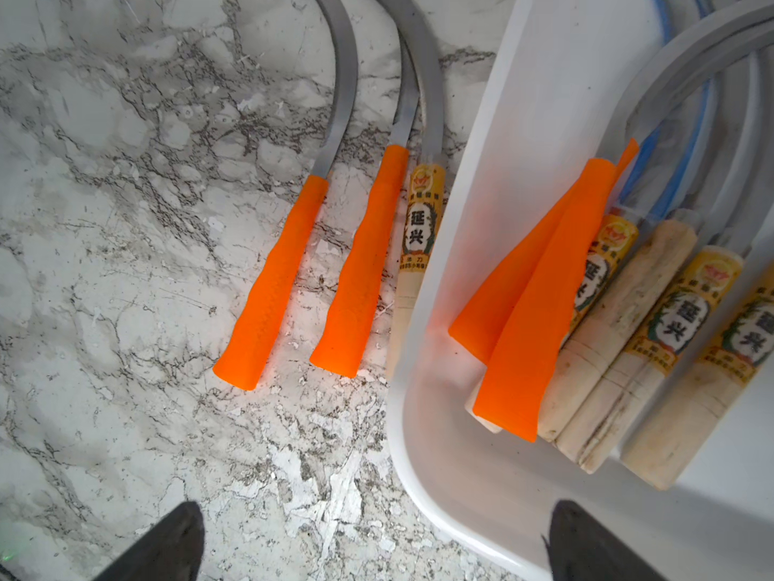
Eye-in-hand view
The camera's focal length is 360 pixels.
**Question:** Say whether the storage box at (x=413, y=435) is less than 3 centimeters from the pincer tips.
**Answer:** no

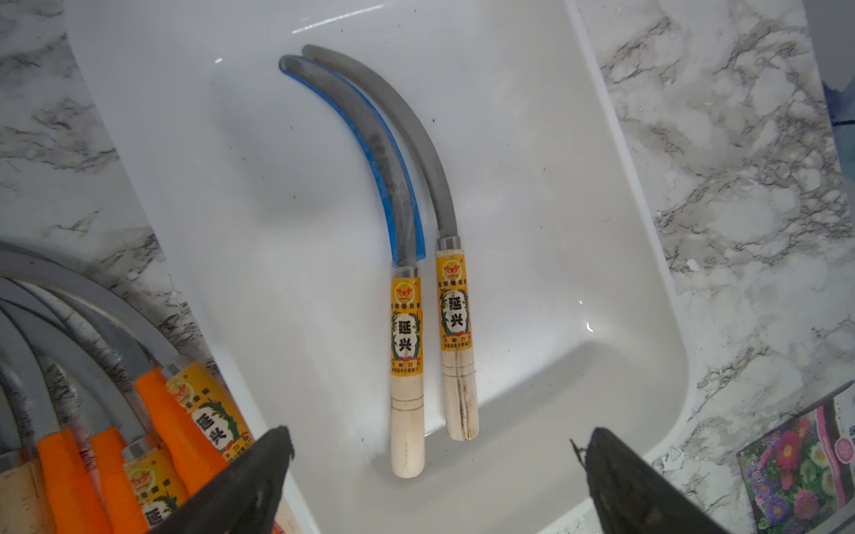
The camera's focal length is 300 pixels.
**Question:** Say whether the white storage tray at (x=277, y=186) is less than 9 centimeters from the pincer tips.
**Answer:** no

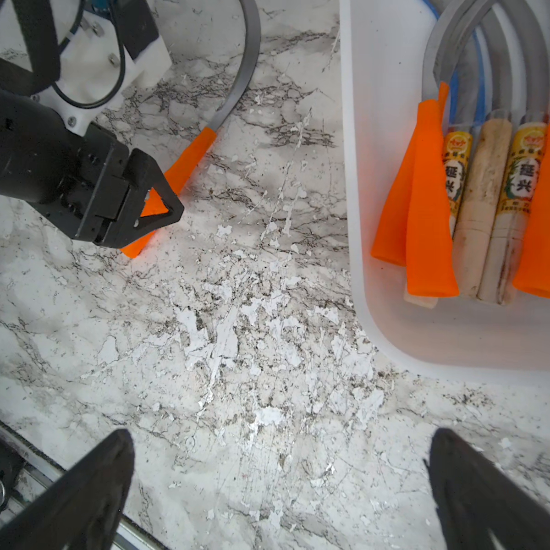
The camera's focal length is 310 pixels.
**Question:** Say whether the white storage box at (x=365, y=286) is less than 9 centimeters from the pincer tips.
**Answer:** no

